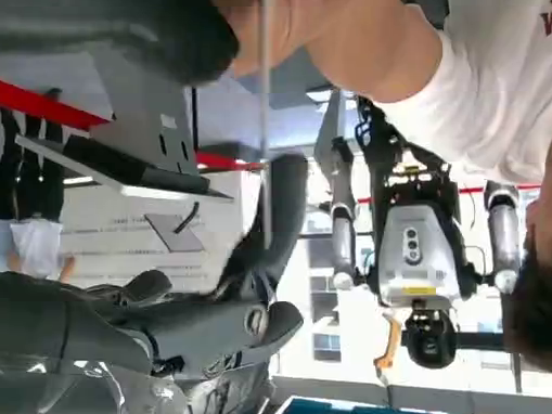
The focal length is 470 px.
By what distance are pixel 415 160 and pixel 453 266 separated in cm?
43.0

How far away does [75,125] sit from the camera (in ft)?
3.387

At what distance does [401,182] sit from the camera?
6.625ft

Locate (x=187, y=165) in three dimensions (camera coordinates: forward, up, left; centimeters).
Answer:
(111.0, 10.1, 21.6)

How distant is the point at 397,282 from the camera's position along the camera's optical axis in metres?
1.823

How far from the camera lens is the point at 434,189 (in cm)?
194.7

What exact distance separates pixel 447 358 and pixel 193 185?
134.9 cm

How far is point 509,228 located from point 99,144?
1464 millimetres

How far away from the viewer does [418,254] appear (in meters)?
1.806

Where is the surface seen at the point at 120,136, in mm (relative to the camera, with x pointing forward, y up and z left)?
(1012, 160, 348)

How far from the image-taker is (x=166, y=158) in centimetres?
102.6

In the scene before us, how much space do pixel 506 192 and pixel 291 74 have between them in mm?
2011

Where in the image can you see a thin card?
(265, 100)

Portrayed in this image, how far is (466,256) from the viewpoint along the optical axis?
1842mm

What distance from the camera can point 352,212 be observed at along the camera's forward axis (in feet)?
6.666
